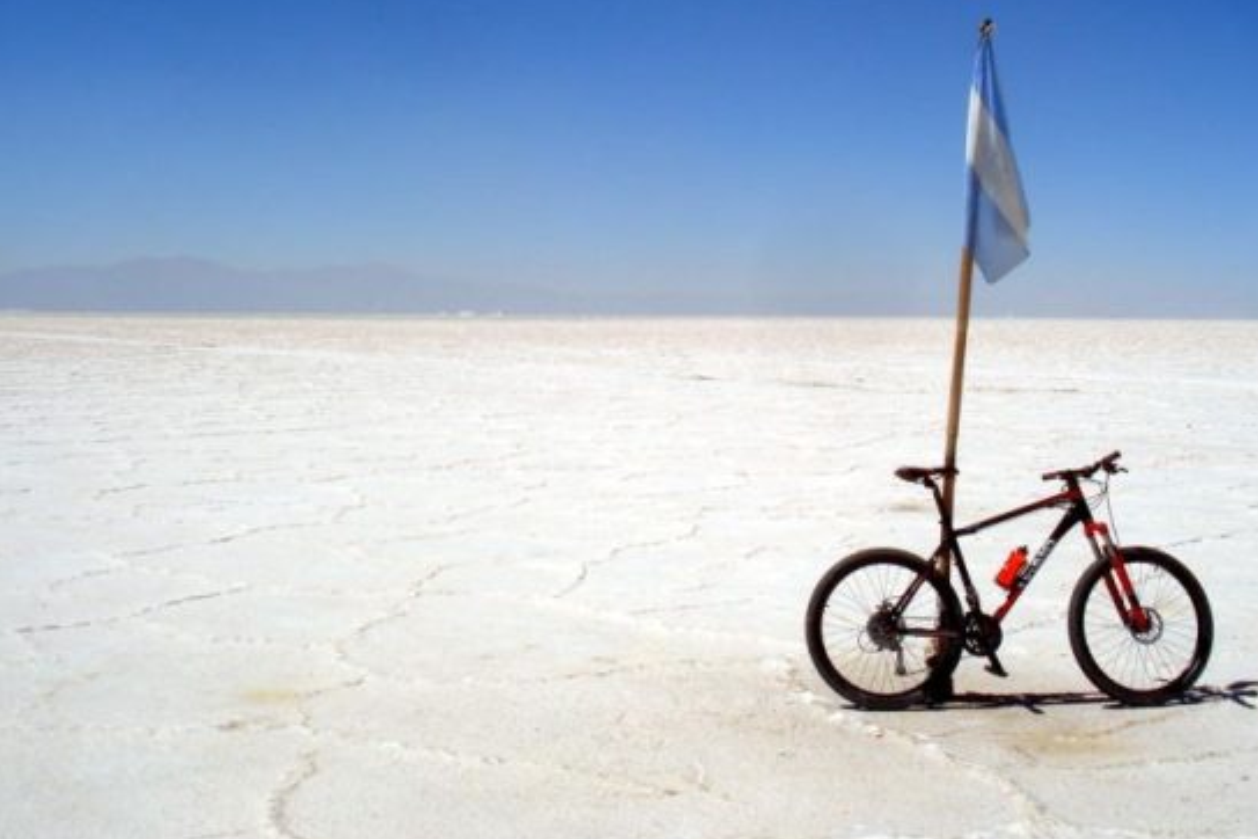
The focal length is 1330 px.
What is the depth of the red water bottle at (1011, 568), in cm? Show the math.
Opposite edges: (1026, 546), (1000, 588)
Real size ≈ 14.8 cm
Apparent size = √((1026 - 1000)² + (588 - 546)²) = 49 px
Depth = focal length × real size / apparent size = 1330 × 14.8 / 49 = 401.7 cm
